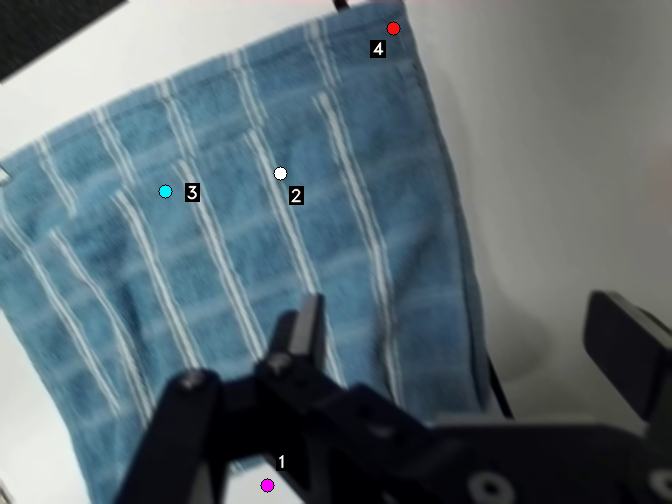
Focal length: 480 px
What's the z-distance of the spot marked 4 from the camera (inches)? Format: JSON {"estimate_in": 11.7}
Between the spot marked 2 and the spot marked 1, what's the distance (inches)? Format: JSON {"estimate_in": 10.2}
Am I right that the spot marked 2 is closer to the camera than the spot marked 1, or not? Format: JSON {"estimate": true}
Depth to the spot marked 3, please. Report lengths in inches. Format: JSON {"estimate_in": 14.2}
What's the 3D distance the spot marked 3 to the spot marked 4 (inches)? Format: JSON {"estimate_in": 7.8}
